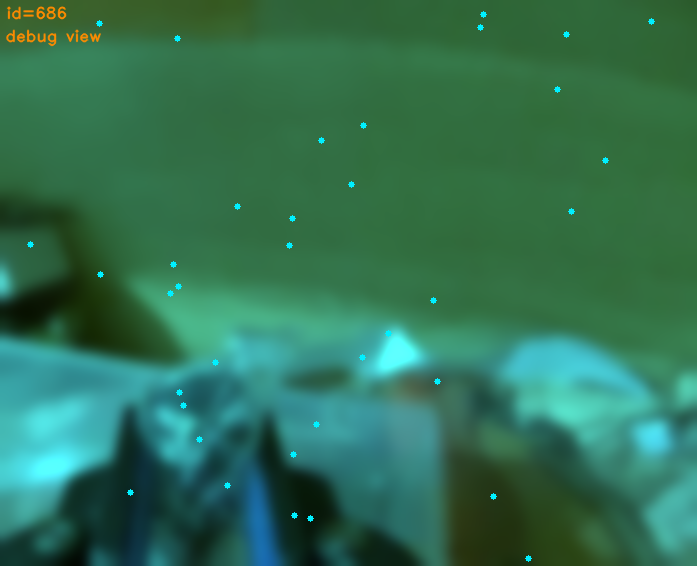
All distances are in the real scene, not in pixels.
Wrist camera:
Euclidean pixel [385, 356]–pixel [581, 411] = 6 inches
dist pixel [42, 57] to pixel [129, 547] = 11 inches
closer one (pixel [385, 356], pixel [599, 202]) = pixel [599, 202]
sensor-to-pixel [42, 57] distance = 10 inches
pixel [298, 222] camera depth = 12 inches
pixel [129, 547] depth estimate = 3 inches
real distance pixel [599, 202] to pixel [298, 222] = 7 inches
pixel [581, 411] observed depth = 14 inches
